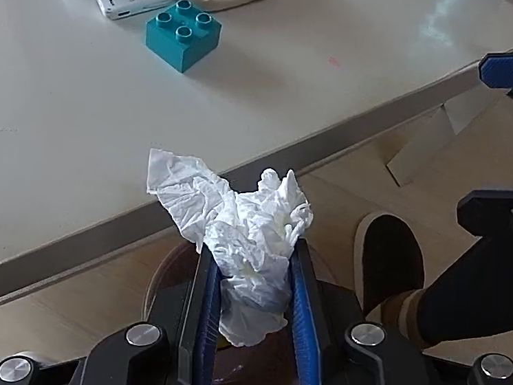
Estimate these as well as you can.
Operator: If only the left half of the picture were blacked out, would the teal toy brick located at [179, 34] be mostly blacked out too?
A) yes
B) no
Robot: A
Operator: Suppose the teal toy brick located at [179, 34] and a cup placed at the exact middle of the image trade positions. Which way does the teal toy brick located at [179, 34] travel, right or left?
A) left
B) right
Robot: B
